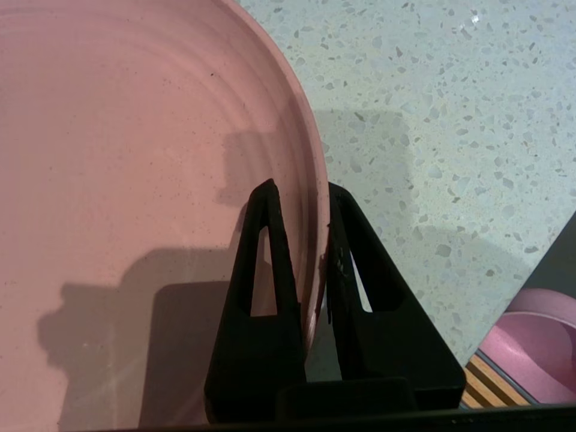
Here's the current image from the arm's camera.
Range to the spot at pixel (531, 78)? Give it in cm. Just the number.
15.8

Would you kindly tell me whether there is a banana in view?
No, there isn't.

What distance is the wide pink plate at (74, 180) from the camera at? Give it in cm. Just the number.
14.5

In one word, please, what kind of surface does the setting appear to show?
Countertop

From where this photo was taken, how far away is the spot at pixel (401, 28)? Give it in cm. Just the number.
16.4

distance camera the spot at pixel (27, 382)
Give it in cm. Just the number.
12.9

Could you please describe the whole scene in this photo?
A black two-fingered gripper is positioned at the rim of a wide, round pink dish, with one finger on either side of the edge. The dish rests on a pale speckled surface, and shadows fall across both. In the lower right corner, part of another pink, rounded item can be seen beside some light-brown wooden slats.

